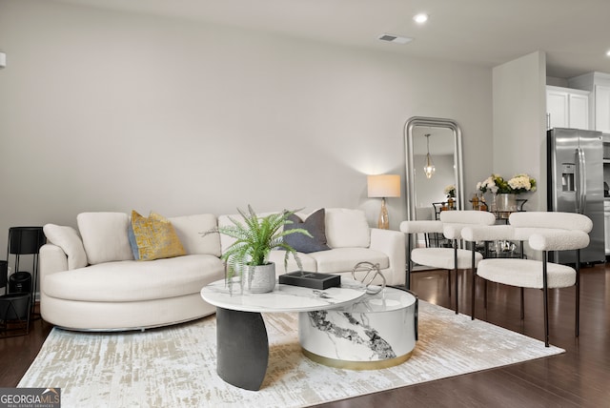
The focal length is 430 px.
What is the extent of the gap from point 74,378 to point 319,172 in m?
3.45

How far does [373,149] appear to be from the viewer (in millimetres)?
5465

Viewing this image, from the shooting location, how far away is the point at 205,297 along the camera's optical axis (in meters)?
2.29

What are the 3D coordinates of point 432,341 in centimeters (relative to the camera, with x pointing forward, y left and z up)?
(282, -83, -90)

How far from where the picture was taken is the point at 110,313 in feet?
9.81

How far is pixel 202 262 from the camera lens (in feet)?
11.2

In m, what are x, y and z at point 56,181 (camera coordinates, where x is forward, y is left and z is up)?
(4.03, 2.31, 0.21)

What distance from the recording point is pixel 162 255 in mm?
3600

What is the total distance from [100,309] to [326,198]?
2.87 m

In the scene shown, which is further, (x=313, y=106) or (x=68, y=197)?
(x=313, y=106)

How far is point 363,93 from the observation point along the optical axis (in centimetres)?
542

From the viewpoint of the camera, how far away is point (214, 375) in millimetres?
2318

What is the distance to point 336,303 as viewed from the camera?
2.17 meters

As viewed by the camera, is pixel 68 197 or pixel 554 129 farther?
pixel 554 129

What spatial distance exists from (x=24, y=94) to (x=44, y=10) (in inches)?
31.6

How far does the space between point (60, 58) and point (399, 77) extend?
3876 millimetres

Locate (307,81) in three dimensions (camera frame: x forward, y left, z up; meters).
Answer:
(5.10, -0.03, 1.44)

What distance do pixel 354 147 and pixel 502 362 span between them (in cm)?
334

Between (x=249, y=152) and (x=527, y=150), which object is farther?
(x=527, y=150)

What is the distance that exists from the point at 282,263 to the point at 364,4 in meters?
2.61

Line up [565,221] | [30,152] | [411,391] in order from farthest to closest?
[30,152]
[565,221]
[411,391]

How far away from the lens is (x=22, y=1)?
392cm

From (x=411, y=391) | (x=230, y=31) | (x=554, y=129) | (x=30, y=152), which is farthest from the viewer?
(x=554, y=129)
